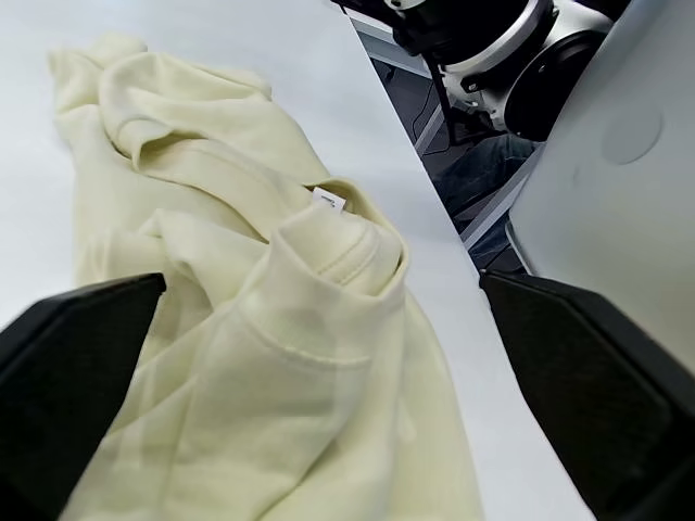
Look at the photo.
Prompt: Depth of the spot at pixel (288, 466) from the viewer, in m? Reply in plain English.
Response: Measured from the camera, the spot at pixel (288, 466) is 0.086 m away.

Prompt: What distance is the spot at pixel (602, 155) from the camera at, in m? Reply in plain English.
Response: The spot at pixel (602, 155) has a depth from the camera of 0.131 m.

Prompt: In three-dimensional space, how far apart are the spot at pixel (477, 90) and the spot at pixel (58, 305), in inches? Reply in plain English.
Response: The estimated distance from the spot at pixel (58, 305) to the spot at pixel (477, 90) is 9.5 in.

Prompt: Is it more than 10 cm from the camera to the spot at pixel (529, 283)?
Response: No

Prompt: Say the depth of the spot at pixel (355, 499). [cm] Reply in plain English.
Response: From the lens, the spot at pixel (355, 499) is about 8.5 cm away.

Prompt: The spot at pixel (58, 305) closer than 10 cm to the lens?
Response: Yes

